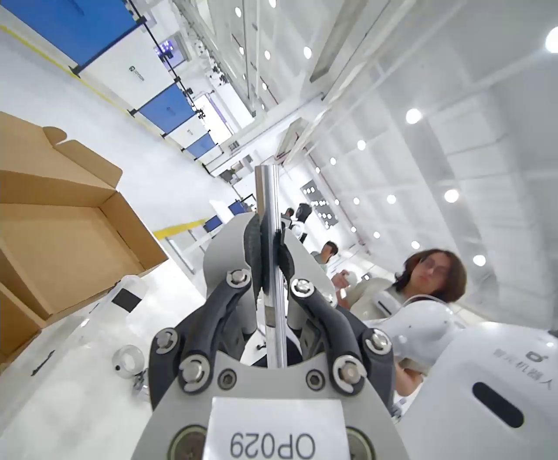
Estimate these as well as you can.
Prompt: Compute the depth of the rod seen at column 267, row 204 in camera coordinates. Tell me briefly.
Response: 0.12 m or so.

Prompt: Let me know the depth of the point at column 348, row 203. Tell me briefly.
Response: The camera is 6.58 m from the point at column 348, row 203.

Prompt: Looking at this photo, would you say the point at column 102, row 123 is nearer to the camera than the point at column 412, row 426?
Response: no

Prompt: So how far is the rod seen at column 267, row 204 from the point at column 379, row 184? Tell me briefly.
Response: It comes to 5.61 m.

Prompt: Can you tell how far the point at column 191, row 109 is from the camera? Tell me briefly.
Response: 4.49 m, roughly.

